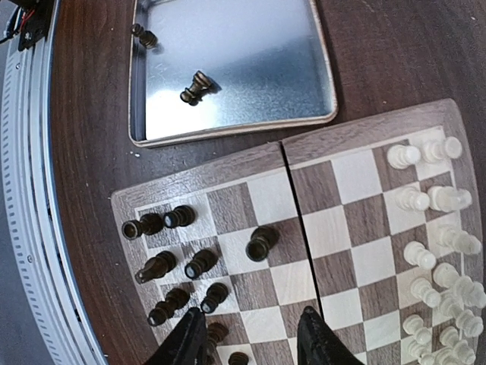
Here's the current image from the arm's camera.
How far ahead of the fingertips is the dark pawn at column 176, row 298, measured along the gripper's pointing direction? 6.0 cm
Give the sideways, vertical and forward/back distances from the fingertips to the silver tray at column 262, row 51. right 1.0 cm, up 10.6 cm, forward 15.8 cm
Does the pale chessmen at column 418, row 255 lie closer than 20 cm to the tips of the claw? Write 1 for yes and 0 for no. 1
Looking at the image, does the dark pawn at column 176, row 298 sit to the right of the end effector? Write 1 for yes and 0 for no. 0
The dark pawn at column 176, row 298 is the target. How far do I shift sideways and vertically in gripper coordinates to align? left 5.4 cm, down 6.2 cm
